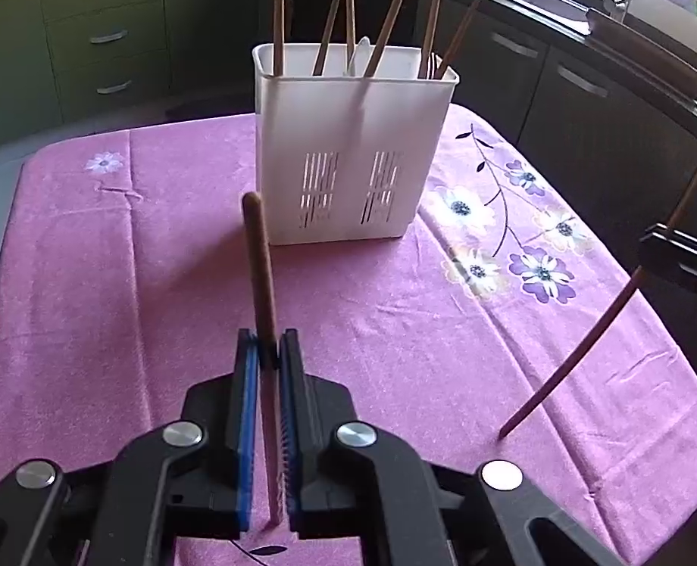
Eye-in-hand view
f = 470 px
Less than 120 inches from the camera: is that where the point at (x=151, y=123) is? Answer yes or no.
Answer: Yes.
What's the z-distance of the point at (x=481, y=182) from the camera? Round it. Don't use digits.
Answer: Twenty inches.
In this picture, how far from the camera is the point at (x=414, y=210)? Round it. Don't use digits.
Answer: Sixteen inches.
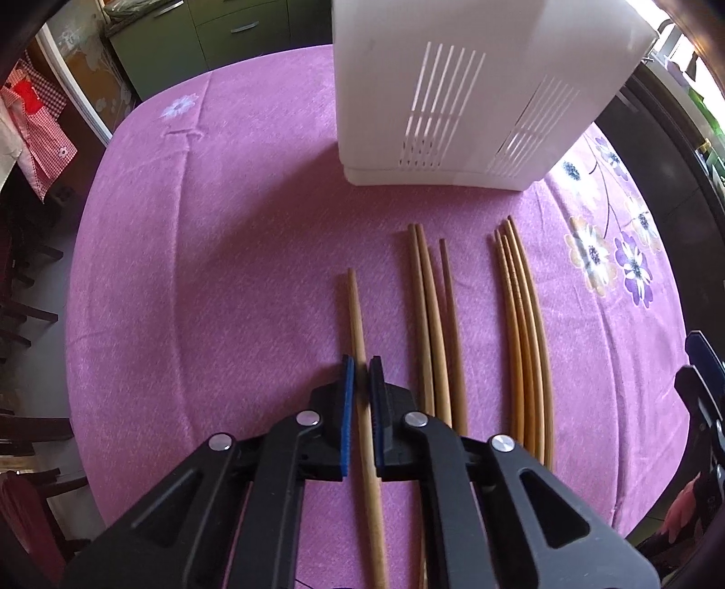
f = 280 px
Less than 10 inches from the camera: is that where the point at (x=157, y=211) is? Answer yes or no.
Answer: Yes.
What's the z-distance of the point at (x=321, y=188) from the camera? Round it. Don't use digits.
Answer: Six inches.
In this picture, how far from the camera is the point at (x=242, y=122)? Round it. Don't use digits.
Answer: Seven inches.
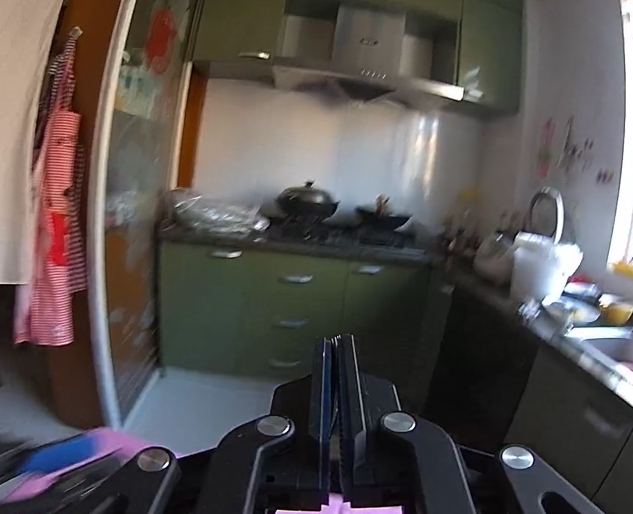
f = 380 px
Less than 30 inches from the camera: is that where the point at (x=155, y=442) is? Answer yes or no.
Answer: No.
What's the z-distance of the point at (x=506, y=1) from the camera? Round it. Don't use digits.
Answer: Sixty-three inches.
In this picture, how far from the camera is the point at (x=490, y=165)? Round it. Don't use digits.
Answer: Eighty-two inches.
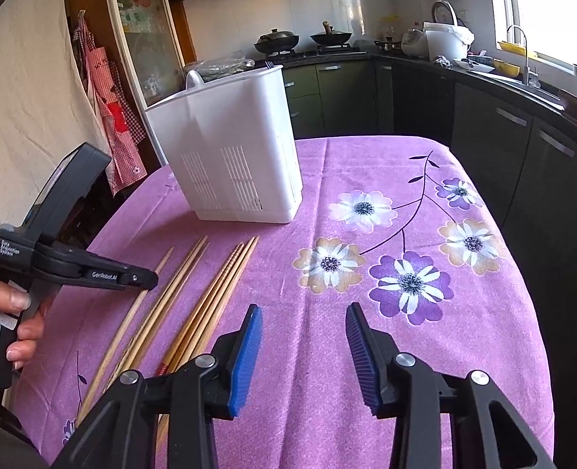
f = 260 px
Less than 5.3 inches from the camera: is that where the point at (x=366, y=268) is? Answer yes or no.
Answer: No.
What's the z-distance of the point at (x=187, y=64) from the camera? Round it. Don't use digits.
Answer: Fifty-nine inches.
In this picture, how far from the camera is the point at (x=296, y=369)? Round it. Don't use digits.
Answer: Six inches.
